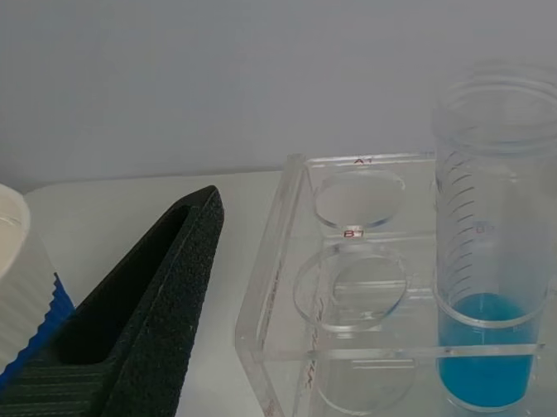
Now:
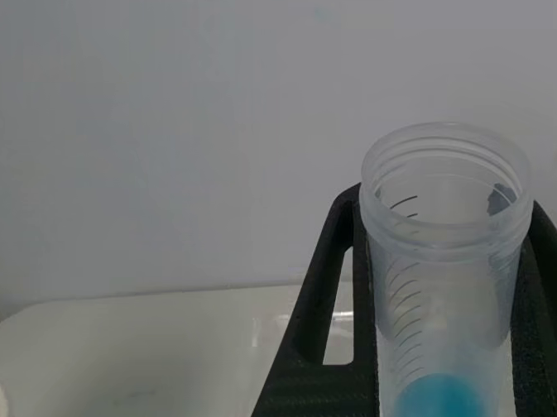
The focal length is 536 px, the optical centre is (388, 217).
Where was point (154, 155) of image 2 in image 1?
[167, 21]
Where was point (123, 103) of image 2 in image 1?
out of view
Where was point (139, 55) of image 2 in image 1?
out of view
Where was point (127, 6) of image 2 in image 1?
out of view
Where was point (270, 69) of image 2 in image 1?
out of view
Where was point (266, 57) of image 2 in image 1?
out of view
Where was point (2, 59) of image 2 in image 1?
out of view
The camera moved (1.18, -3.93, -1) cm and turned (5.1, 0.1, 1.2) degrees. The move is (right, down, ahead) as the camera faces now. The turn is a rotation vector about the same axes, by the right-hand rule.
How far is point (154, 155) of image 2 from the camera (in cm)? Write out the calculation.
Same point in image 1: (167, 21)
Lens distortion: small
Corrected for the turn = (167, 21) rotated by (-5.1, -0.1, -1.2) degrees = (169, 78)
Disparity in y = 78 - 155 = -77 px
Pixels from centre = 78 - 217 = -139 px
Depth = (focal length * move down - pixels from centre * move ahead) / disparity = (536 * (-3.93) - (-139) * (-1)) / (-77) = (-2106.48 - 139) / (-77) = -2245.48 / (-77) = 29.2 cm
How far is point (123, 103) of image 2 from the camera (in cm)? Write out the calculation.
Same point in image 1: out of view, so can't triangulate
Estimated depth ~ 26.9 cm
